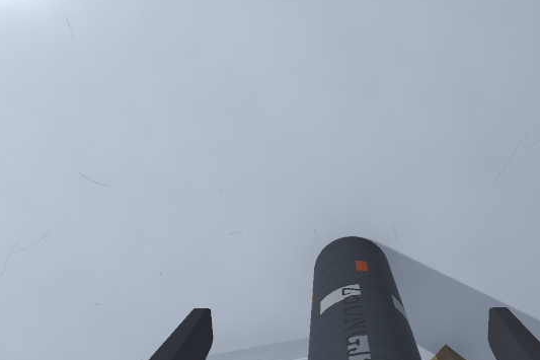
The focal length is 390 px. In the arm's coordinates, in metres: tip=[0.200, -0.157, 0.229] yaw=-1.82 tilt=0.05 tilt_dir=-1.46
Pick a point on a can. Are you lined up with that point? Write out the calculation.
Can: pixel (362, 341)
Where the gripper would land: (334, 169)
Error right in the image: about 0.008 m
Error up in the image: about -0.047 m
Image right, in the arm's axes = (cos(yaw), sin(yaw)) = (cos(-1.82), sin(-1.82)) = (-0.247, -0.969)
Image up, in the arm's axes = (-sin(yaw), cos(yaw)) = (0.969, -0.247)
Move = error right * image right + error up * image up = 0.008 * (-0.247, -0.969) + (-0.047) * (0.969, -0.247) = (-0.048, 0.004) m
New position = tip + move = (0.200, -0.157) + (-0.048, 0.004) = (0.152, -0.153) m
Distance to move = sqrt((-0.048)^2 + 0.004^2) = 0.048 m
Lined up (within 0.02 m)? 0.048 >= 0.02, so no
